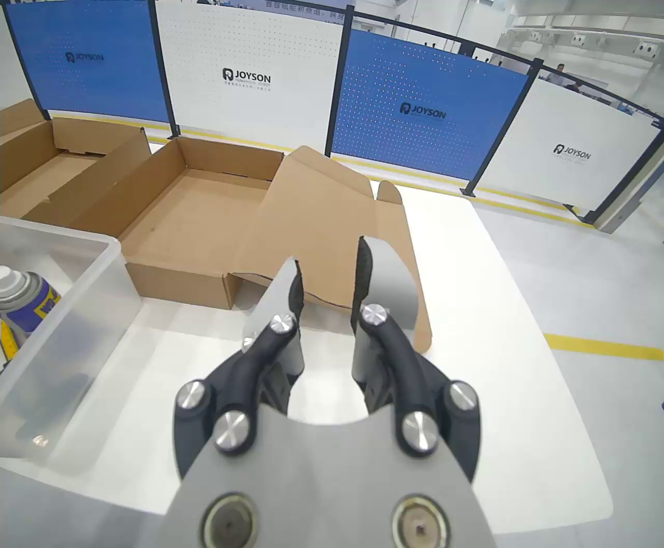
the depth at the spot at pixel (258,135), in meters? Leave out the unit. 2.277
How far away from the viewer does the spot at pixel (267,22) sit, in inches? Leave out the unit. 66.3
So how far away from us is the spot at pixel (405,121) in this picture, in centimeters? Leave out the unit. 207.4
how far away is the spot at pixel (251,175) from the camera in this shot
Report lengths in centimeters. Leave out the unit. 51.6
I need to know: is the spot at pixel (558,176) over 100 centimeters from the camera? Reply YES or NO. YES.
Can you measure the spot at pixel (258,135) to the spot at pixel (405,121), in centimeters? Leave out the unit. 133.2
